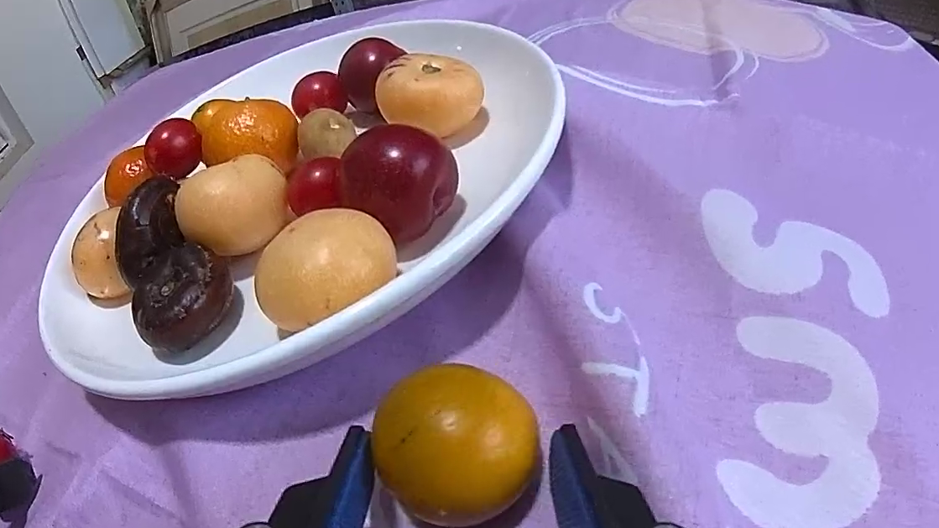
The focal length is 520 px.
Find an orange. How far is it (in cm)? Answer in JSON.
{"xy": [451, 433], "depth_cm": 10.5}
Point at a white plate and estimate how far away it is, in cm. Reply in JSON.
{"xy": [92, 342], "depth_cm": 17.6}
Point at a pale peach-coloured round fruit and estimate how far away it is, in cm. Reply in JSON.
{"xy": [335, 255], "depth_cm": 14.0}
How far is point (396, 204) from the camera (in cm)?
16.2
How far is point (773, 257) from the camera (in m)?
0.146
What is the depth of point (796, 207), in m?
0.163
